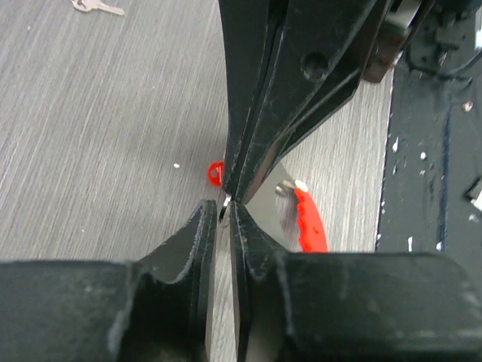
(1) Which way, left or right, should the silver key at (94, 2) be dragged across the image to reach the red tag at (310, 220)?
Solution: right
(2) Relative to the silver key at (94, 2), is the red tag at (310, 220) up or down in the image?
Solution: down
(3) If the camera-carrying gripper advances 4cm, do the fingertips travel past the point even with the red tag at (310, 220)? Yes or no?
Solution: no
